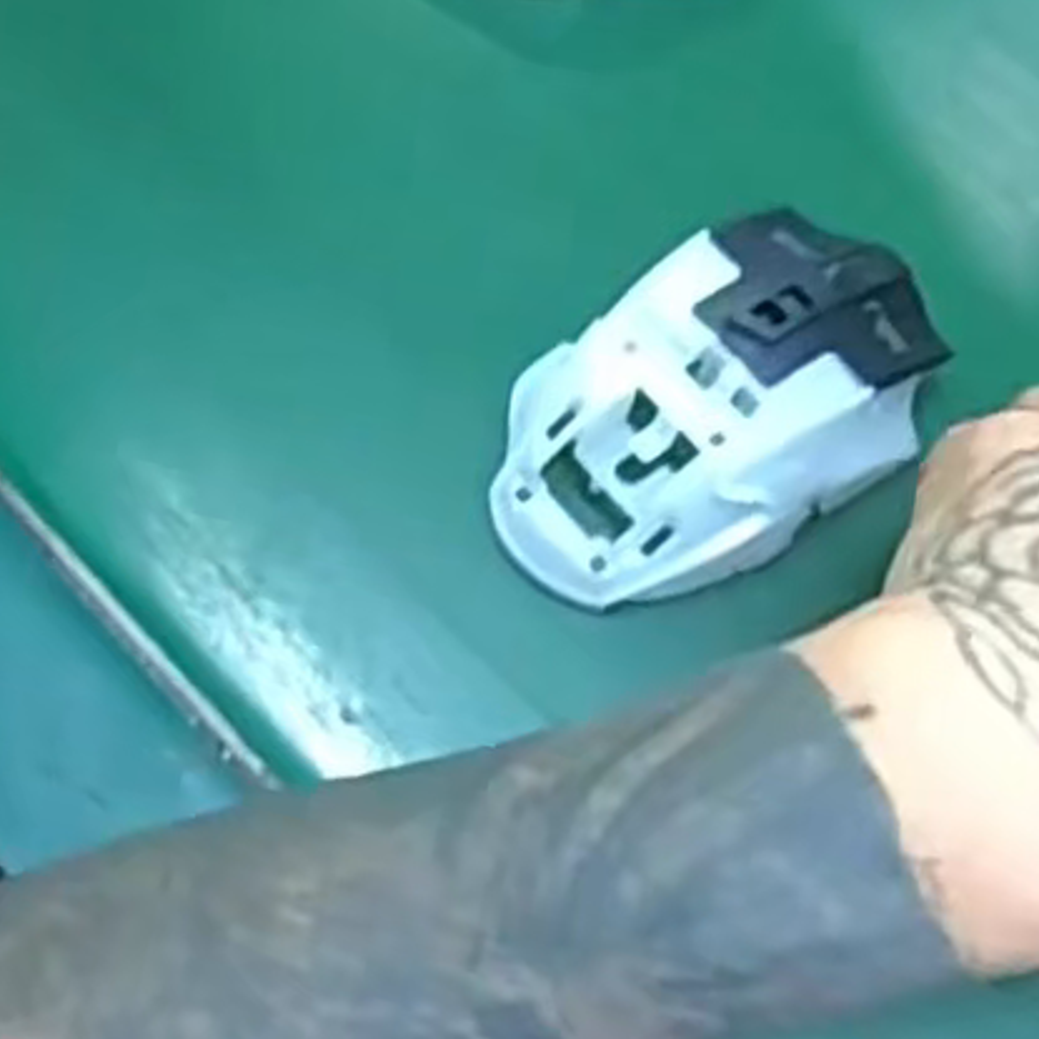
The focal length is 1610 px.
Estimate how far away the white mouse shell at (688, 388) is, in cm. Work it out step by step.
Endpoints: (507, 559), (912, 274)
Physical size ≈ 11.2 cm
Size in the image = √((912 − 507)² + (559 − 274)²) = 495 px
Depth = focal length × physical size / size in the image = 1610 × 11.2 / 495 = 36.4 cm
